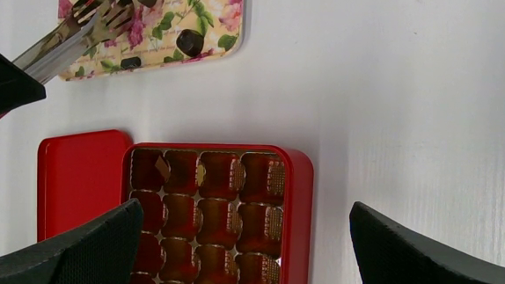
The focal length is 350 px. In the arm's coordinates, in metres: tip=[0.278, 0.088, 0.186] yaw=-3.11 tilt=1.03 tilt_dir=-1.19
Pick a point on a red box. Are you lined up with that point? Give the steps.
Red box: at (301, 220)
Where the gripper would land if it went straight down: (344, 198)
Error right in the picture ≈ -0.030 m
Error up in the picture ≈ -0.018 m
Picture right, in the arm's axes = (cos(yaw), sin(yaw)) = (cos(-3.11), sin(-3.11)) = (-1.000, -0.032)
Picture up, in the arm's axes = (-sin(yaw), cos(yaw)) = (0.032, -1.000)
Move = error right × picture right + error up × picture up = -0.030 × (-1.000, -0.032) + (-0.018) × (0.032, -1.000) = (0.029, 0.019) m
Goal = tip + move = (0.278, 0.088) + (0.029, 0.019) = (0.307, 0.107) m
Length of the move = √(0.029² + 0.019²) = 0.035 m
Lined up (within 0.02 m)? 0.035 ≥ 0.02, so no
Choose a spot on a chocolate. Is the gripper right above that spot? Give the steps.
Chocolate: at (189, 41)
Where the gripper would land if it went straight down: (344, 198)
Error right in the picture ≈ -0.157 m
Error up in the picture ≈ 0.163 m
Picture right, in the arm's axes = (cos(yaw), sin(yaw)) = (cos(-3.11), sin(-3.11)) = (-1.000, -0.032)
Picture up, in the arm's axes = (-sin(yaw), cos(yaw)) = (0.032, -1.000)
Move = error right × picture right + error up × picture up = -0.157 × (-1.000, -0.032) + 0.163 × (0.032, -1.000) = (0.162, -0.158) m
Goal = tip + move = (0.278, 0.088) + (0.162, -0.158) = (0.440, -0.070) m
Length of the move = √(0.162² + (-0.158)²) = 0.226 m
Lined up (within 0.02 m)? 0.226 ≥ 0.02, so no
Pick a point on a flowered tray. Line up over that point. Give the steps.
Flowered tray: at (219, 0)
Where the gripper would land if it went straight down: (344, 198)
Error right in the picture ≈ -0.127 m
Error up in the picture ≈ 0.207 m
Picture right, in the arm's axes = (cos(yaw), sin(yaw)) = (cos(-3.11), sin(-3.11)) = (-1.000, -0.032)
Picture up, in the arm's axes = (-sin(yaw), cos(yaw)) = (0.032, -1.000)
Move = error right × picture right + error up × picture up = -0.127 × (-1.000, -0.032) + 0.207 × (0.032, -1.000) = (0.134, -0.203) m
Goal = tip + move = (0.278, 0.088) + (0.134, -0.203) = (0.412, -0.115) m
Length of the move = √(0.134² + (-0.203)²) = 0.243 m
Lined up to begin with (within 0.02 m)? 0.243 ≥ 0.02, so no
